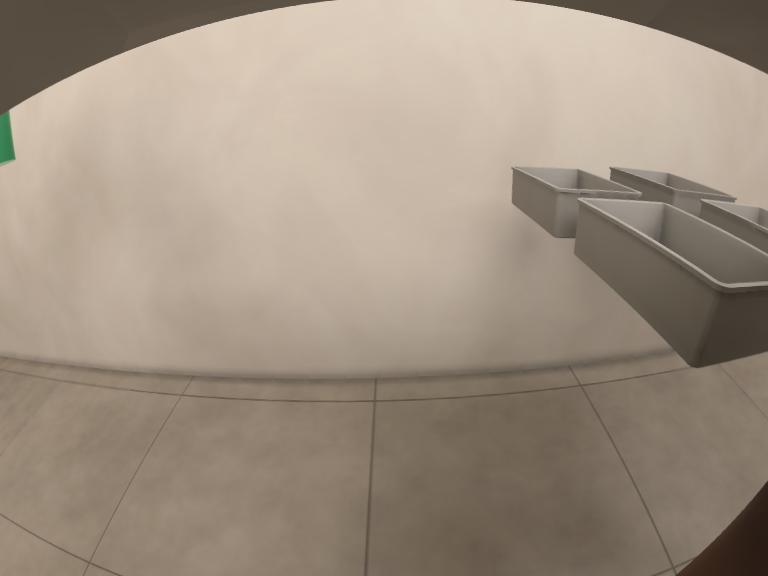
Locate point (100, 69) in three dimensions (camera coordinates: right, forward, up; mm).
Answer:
(-763, 692, 588)

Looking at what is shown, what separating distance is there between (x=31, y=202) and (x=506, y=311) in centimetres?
155.2

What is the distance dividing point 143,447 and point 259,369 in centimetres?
42.7

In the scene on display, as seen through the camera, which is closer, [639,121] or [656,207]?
[656,207]

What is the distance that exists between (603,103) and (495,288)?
557 mm

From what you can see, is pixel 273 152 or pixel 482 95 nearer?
pixel 482 95

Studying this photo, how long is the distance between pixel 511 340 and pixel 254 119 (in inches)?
34.96

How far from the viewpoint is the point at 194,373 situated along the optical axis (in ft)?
3.63

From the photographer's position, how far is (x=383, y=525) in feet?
2.13

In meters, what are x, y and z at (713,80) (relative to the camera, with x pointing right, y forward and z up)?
(0.932, 0.660, 0.587)

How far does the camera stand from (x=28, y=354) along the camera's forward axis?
44.59 inches

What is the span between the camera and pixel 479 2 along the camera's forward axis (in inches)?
25.65

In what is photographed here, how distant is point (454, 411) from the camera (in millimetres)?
941

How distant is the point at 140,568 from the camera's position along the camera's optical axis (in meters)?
0.50

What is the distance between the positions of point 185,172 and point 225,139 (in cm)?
14.1

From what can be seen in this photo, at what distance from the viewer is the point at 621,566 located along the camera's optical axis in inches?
18.83

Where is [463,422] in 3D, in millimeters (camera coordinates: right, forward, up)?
(202, 902, -341)

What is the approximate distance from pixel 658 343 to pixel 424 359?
81.3cm

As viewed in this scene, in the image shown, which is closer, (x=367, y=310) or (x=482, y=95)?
(x=482, y=95)

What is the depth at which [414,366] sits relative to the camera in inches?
42.00

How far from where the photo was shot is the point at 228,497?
2.309 feet
